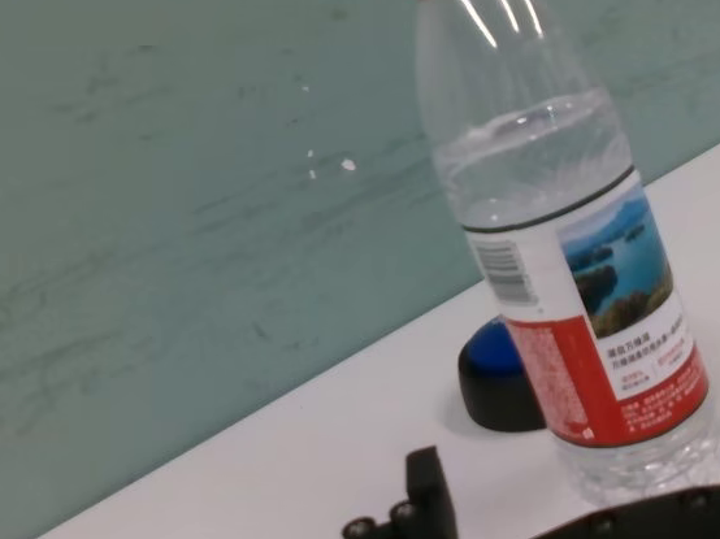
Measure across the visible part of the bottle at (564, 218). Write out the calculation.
True size ≈ 6.0 cm
Endpoints: (472, 250), (644, 192)
Size in pixels = sqrt((644 - 472)^2 + (250 - 192)^2) = 182 px
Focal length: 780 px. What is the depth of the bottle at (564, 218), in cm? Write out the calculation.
Distance = focal length * true size / size in pixels = 780 * 6.0 / 182 = 25.7 cm
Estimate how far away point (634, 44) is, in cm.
61.9
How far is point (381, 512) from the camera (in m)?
0.37
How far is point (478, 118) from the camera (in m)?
0.25
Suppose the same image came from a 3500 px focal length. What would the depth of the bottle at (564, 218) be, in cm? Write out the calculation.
Distance = focal length * true size / size in pixels = 3500 * 6.0 / 182 = 115.4 cm
